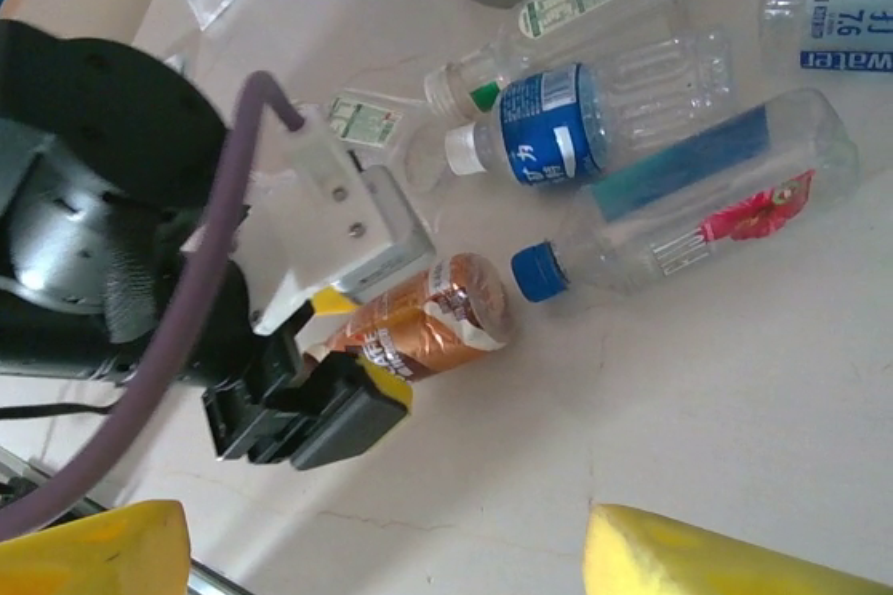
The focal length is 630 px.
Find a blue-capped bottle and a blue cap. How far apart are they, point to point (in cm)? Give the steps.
Blue-capped bottle: pixel (826, 3), depth ≈ 29.2 cm
Blue cap: pixel (538, 275), depth ≈ 34.0 cm
Gap in the image plane ≈ 17.6 cm
Depth gap = 34.0 − 29.2 = 4.8 cm
Straight-line distance = √(gap in the image plane² + depth gap²) = √(17.6² + 4.8²) = 18.2 cm
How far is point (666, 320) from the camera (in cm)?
33.2
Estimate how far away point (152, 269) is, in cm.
17.8
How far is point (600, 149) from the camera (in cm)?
34.6
